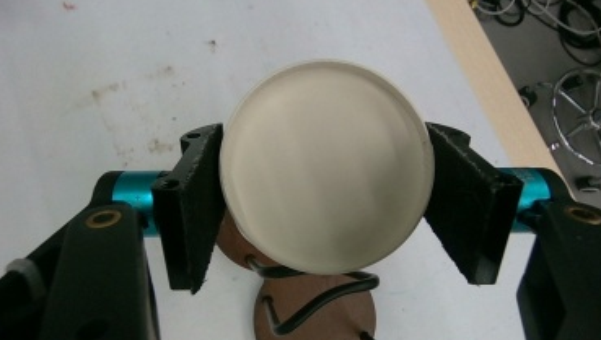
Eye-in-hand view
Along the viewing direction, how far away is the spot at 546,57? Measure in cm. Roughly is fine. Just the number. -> 126
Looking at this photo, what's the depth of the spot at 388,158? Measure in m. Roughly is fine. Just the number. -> 0.10
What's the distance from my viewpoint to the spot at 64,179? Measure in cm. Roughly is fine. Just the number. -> 30
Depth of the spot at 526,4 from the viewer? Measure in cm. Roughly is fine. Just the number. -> 129
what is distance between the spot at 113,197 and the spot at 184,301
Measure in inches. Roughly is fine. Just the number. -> 10
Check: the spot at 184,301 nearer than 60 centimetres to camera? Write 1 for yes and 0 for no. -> 1
